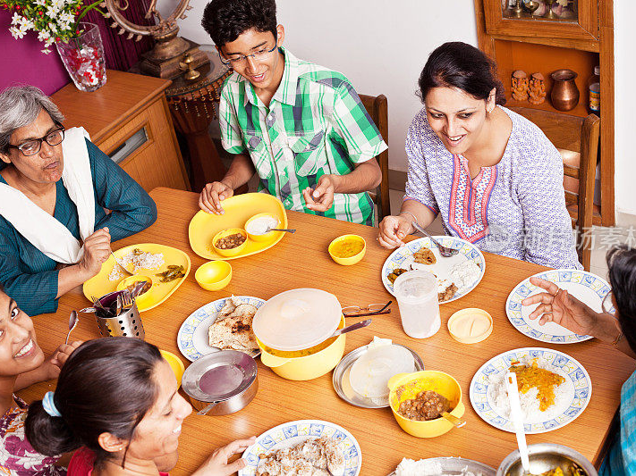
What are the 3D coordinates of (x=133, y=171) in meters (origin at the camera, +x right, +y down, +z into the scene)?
(-0.94, -0.34, 3.29)

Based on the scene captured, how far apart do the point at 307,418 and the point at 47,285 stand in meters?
0.97

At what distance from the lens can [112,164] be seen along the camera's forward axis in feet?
7.75

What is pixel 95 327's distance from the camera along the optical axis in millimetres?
1936

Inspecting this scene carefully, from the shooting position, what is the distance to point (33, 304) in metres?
1.98

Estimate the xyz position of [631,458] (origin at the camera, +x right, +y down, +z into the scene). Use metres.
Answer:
(0.65, 0.46, 1.32)

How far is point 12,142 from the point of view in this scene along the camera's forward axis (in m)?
2.04

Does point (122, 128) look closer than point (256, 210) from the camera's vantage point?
No

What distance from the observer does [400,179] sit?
389 centimetres

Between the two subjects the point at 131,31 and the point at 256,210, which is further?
the point at 131,31

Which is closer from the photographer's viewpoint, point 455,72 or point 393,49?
point 455,72

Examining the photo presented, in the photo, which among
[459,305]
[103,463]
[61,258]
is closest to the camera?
[103,463]

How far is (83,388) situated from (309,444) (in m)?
0.50

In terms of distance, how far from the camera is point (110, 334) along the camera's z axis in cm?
181

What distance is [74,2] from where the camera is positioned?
3.02 m

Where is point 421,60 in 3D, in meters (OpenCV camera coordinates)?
(0.54, -0.93, 3.35)

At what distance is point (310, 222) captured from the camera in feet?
7.15

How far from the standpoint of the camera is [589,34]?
2.81m

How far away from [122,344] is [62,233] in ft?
3.36

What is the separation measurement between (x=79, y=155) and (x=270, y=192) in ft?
2.47

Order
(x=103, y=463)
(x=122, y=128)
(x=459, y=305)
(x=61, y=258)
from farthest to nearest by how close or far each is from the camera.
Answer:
(x=122, y=128) → (x=61, y=258) → (x=459, y=305) → (x=103, y=463)

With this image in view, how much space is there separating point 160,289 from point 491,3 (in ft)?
6.60

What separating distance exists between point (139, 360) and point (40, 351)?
0.56 meters
